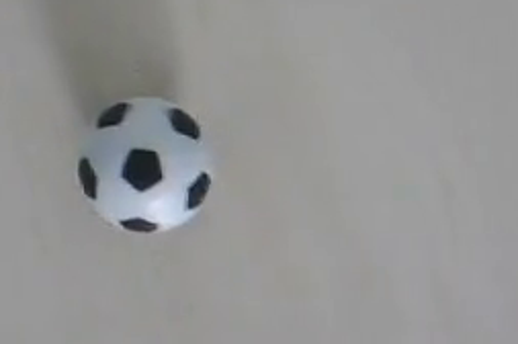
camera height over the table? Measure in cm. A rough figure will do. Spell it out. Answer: Twenty-eight centimetres
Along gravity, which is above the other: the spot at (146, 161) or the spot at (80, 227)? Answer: The spot at (146, 161)
